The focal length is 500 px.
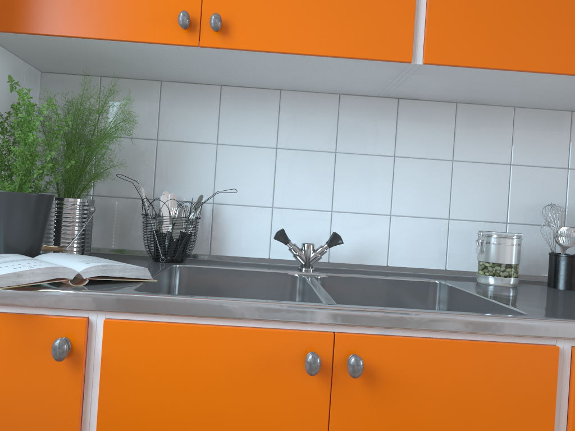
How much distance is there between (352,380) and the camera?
0.89 m

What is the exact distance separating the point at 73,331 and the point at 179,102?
2.86 feet

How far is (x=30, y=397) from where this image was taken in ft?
2.87

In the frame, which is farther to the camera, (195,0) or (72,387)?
(195,0)

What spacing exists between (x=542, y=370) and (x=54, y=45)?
132 centimetres

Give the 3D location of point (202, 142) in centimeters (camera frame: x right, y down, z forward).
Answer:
(-22, -21, 156)

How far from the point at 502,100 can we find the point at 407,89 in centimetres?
31

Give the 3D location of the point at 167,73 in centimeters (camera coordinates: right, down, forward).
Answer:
(-31, -40, 147)

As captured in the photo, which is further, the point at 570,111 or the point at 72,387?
the point at 570,111

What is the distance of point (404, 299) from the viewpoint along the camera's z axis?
1399mm

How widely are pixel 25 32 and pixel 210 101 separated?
549 millimetres

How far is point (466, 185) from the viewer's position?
5.18 ft

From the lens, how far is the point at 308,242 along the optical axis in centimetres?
156

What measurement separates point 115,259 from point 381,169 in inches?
33.3

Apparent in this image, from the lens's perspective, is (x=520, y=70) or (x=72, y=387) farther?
(x=520, y=70)

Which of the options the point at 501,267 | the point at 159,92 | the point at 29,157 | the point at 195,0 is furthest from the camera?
the point at 159,92

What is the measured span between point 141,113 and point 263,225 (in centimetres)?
52

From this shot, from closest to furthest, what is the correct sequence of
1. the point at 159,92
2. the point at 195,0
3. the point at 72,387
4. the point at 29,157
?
the point at 72,387 < the point at 29,157 < the point at 195,0 < the point at 159,92

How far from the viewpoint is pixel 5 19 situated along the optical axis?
118 cm

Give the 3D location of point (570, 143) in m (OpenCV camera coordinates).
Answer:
(0.95, -0.21, 1.59)

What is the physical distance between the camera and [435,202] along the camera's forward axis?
5.17ft

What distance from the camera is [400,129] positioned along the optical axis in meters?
1.57

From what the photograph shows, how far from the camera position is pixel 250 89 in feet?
5.12
